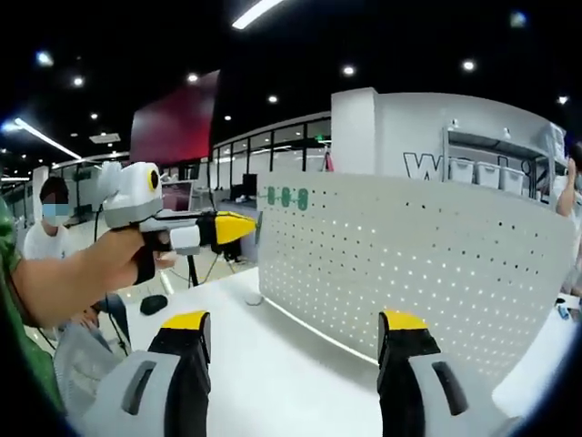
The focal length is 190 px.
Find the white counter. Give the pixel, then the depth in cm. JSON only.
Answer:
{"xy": [282, 364], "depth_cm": 32.2}

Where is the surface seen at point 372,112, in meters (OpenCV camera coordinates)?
(1.071, -1.541, 2.149)

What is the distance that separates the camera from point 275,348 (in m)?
0.368

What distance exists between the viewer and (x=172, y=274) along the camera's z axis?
2.060 metres

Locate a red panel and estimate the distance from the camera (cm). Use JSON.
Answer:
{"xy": [176, 114], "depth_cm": 54.9}

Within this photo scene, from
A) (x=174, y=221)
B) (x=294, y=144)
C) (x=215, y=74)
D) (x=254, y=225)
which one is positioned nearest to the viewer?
(x=174, y=221)

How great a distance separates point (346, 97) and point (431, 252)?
292.8cm

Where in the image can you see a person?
(54,227)

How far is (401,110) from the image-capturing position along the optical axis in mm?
2084

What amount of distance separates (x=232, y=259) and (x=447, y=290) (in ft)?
8.914

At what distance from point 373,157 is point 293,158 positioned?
7.435ft

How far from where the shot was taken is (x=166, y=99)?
0.548 m

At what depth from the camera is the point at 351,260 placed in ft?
1.086

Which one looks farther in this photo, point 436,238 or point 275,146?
point 275,146

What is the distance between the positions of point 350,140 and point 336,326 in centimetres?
261.9

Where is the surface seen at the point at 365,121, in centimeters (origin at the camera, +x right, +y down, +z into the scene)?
(98.0, -142.8, 225.1)

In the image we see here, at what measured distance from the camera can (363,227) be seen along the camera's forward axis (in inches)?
12.06

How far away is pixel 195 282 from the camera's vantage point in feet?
2.857

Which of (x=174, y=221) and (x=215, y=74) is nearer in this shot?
(x=174, y=221)

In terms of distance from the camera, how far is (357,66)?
2.094 m
